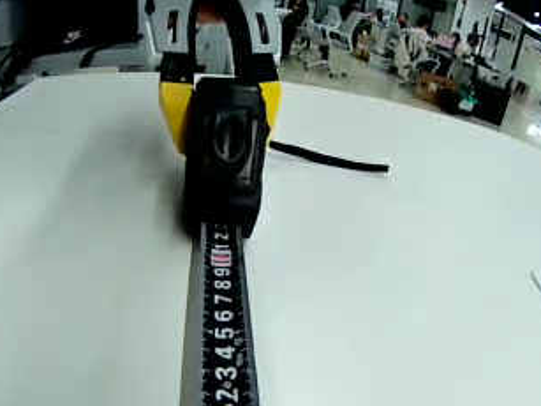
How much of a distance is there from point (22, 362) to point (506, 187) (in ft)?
1.65

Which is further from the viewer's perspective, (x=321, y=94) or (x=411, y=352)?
(x=321, y=94)

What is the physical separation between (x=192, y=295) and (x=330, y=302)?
0.241 ft

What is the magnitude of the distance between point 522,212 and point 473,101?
459.6 cm

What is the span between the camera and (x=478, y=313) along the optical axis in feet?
0.67

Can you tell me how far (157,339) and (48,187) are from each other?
0.532ft

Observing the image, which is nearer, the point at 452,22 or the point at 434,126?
the point at 434,126

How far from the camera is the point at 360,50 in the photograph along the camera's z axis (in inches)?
206.68

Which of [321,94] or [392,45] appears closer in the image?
[321,94]

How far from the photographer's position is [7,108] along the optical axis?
38.2 centimetres

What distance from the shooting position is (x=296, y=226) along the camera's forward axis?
9.76 inches

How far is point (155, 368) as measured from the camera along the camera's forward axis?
0.467ft

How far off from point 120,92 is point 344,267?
381 mm

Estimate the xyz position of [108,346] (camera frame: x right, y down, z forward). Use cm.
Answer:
(-7.2, 6.3, 14.6)

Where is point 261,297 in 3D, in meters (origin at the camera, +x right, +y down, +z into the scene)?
(-0.004, 0.049, 0.189)

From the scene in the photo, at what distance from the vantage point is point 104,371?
13.5 centimetres

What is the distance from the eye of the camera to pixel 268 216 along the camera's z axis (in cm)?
25.3

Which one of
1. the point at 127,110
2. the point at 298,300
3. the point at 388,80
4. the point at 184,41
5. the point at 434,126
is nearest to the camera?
the point at 298,300

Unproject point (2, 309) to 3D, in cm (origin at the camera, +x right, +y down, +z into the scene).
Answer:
(-13.4, 5.0, 14.7)

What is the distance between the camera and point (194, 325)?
0.519ft

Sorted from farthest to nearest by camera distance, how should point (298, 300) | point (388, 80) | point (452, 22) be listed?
point (452, 22) > point (388, 80) > point (298, 300)

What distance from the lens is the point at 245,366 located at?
0.14 m

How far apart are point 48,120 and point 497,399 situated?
45.8cm
